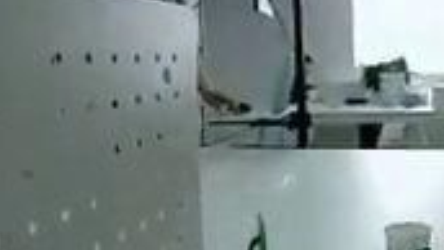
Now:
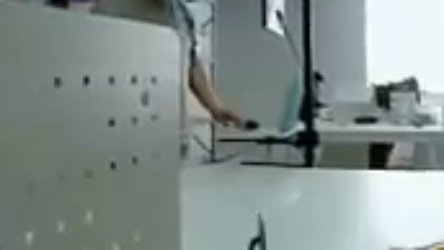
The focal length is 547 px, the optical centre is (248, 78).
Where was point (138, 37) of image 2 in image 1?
[157, 13]
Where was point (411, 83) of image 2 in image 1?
[400, 64]
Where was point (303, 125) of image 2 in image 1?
[295, 106]
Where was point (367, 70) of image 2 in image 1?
[355, 52]
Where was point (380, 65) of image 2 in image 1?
[367, 47]
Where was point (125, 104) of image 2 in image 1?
[149, 81]
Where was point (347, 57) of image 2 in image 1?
[335, 39]
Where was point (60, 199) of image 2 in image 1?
[93, 177]
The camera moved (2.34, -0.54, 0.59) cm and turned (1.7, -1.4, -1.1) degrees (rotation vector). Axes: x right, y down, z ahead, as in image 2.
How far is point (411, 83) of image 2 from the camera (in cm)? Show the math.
In image 1: (400, 64)
Lens distortion: too large to triangulate
Estimated depth ~ 404.9 cm
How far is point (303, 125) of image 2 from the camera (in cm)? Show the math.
In image 1: (295, 106)
Lens distortion: small
Corrected for the turn = (295, 106) rotated by (-1.7, 1.4, 1.1) degrees = (308, 123)
Parallax in x = 308 - 303 = 5 px, too small to triangulate
Estimated depth ~ 229.8 cm
